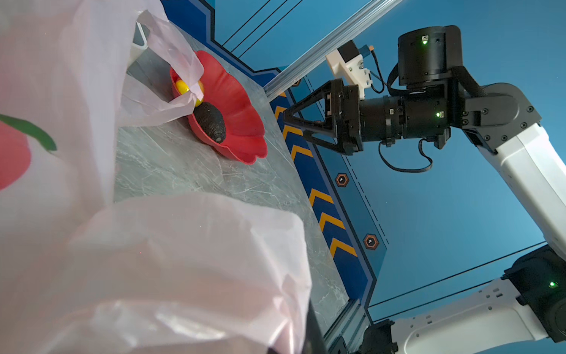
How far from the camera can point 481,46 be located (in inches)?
25.78

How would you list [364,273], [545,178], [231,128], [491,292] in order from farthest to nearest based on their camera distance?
[364,273]
[231,128]
[491,292]
[545,178]

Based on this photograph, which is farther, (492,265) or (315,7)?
(315,7)

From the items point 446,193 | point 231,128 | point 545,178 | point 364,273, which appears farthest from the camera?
point 364,273

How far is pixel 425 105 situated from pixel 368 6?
64.3cm

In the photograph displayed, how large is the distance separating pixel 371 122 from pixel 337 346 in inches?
17.66

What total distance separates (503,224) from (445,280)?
19.6 cm

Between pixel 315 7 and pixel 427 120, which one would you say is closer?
pixel 427 120

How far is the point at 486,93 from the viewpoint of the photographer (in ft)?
0.909

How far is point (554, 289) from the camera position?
301mm

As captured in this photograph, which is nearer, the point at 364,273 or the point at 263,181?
the point at 263,181

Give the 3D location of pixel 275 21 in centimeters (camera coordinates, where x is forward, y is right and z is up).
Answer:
(72.7, -2.1, 42.4)

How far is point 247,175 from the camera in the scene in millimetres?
559

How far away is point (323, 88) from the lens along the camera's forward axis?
0.318m

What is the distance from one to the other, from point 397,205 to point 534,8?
58.5 centimetres

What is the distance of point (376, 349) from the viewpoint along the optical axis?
41.3 centimetres

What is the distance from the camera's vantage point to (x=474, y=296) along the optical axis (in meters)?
0.378

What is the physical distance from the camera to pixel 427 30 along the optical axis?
0.288 m

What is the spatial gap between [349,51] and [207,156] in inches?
11.62

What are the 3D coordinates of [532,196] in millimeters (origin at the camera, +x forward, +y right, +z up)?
(290, 298, -21)

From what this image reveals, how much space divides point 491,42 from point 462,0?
149mm

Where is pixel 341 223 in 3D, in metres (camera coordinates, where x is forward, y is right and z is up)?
(0.819, 0.190, -0.139)

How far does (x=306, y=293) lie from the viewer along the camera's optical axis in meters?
0.080
